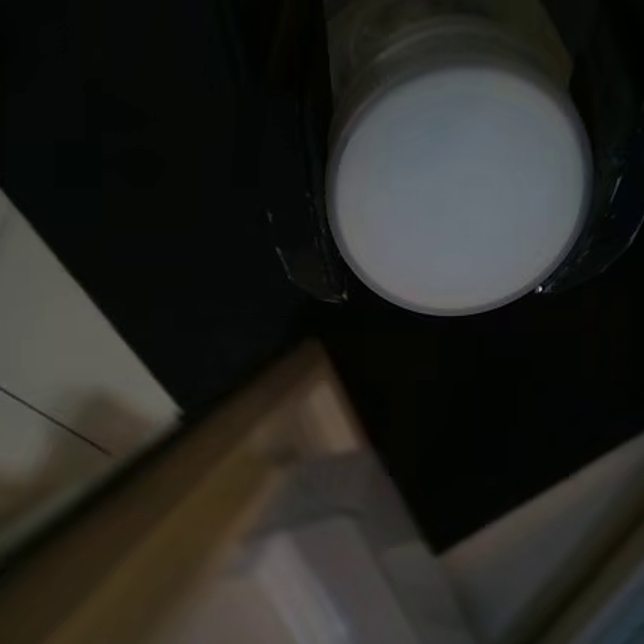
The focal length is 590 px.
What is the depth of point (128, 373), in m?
0.759
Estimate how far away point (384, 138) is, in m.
0.069
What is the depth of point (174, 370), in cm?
74.2
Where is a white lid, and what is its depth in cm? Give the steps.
Location: (460, 172)
Opposite edges: (328, 195), (589, 184)
Size in the image = sqrt((589 - 328)^2 + (195 - 184)^2) = 261 px
Actual size ≈ 3.2 cm
Depth = focal length * actual size / size in the image = 590 * 3.2 / 261 = 7.2 cm
